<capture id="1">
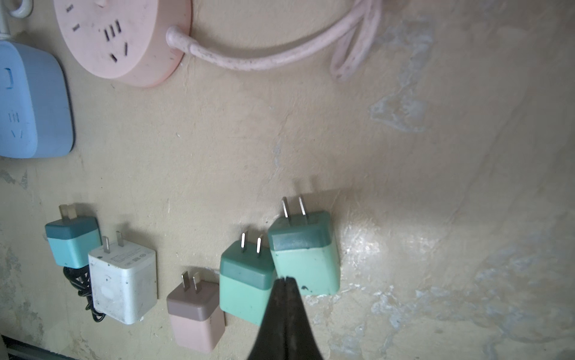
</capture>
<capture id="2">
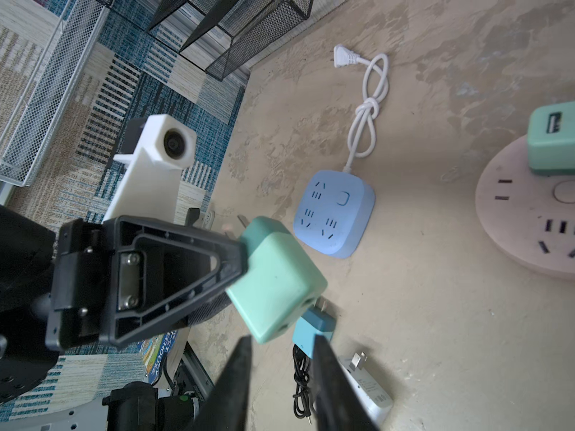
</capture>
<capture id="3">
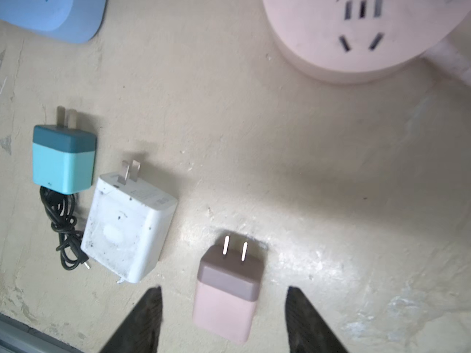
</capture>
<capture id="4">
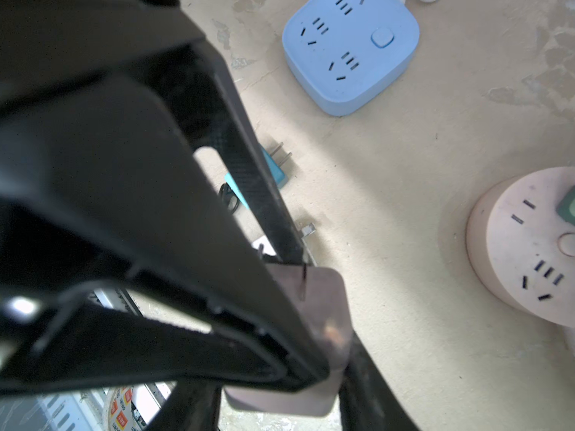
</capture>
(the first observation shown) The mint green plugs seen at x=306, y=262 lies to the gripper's right.
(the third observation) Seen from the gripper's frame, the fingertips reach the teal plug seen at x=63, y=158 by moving 4.8 in to the left, 0.4 in up and 4.2 in forward.
